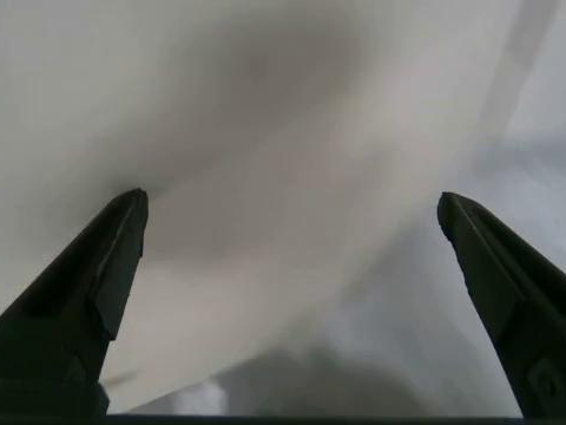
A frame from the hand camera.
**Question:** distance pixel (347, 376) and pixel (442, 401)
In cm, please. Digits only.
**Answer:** 16.6

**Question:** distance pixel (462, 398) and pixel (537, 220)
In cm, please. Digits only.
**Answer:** 32.4

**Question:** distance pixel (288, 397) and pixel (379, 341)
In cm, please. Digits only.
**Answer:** 21.6

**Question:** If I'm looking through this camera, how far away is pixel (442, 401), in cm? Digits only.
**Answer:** 66.4

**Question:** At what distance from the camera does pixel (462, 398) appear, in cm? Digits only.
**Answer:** 65.6

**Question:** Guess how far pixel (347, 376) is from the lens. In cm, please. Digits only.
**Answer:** 72.8

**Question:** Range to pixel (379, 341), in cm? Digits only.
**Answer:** 71.7

